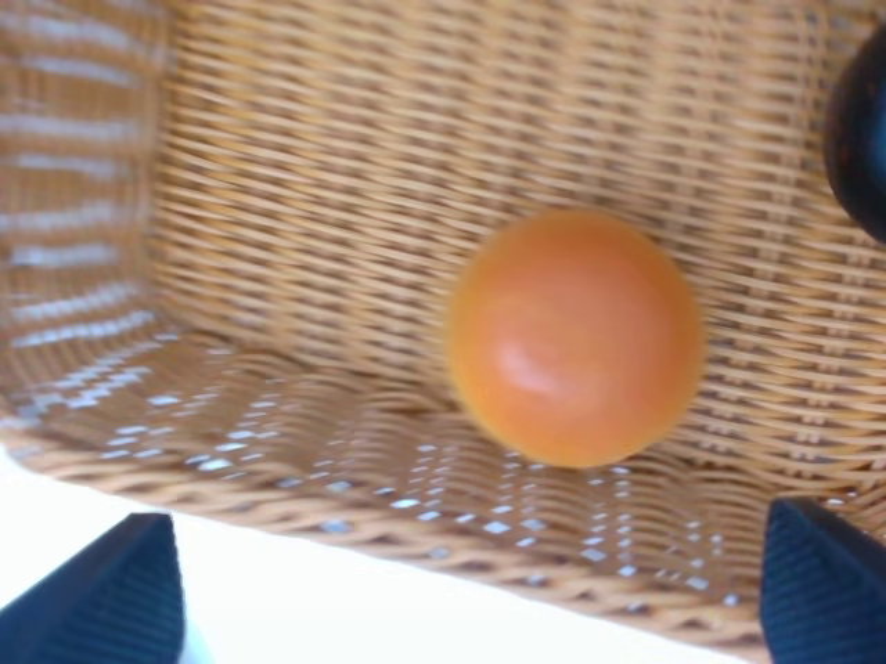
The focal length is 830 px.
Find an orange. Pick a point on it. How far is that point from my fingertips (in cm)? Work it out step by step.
Where the fingertips would meet: pixel (473, 551), depth ≈ 12.0 cm
Orange: pixel (576, 328), depth ≈ 21.5 cm
Ahead = object depth - fingertip depth = 21.5 - 12.0 = 9.5 cm
Right of the fingertips ≈ 3.0 cm
Down from the fingertips ≈ -3.3 cm
Straight-line distance = √(ahead² + right² + down²) = √(9.5² + 3.0² + (-3.3)²) = 10.5 cm
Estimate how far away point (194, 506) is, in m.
0.222
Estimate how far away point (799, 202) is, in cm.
24.8
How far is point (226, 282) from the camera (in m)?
0.276
